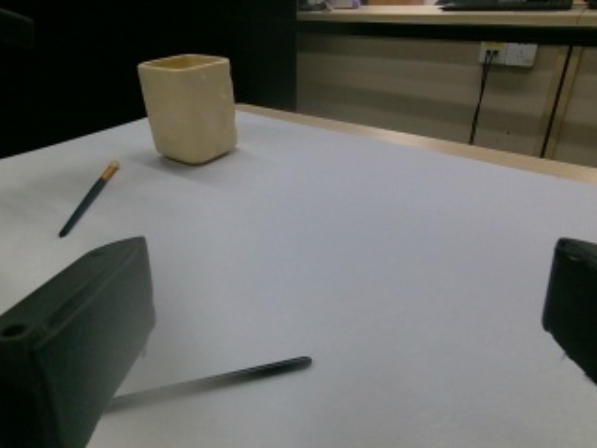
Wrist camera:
Taking depth into account, what's the distance between the cup at (189, 107) and the orange-tipped brush at (88, 198)? Reply in plain English. Roughly 14.1 cm in a straight line.
the depth at the orange-tipped brush at (88, 198)? Reply in plain English. The camera is 41.5 cm from the orange-tipped brush at (88, 198).
Ranking the cup at (189, 107) and pixel (439, 32) by distance from the camera, which comes out farther? Reply in plain English. Pixel (439, 32) is the more distant one.
Taking pixel (40, 170) as the reference, how far behind it is pixel (499, 122) in depth? Reply in plain English. That's about 91.2 cm.
Compared with pixel (209, 344), is pixel (84, 333) closer to the camera? (Y/N) Y.
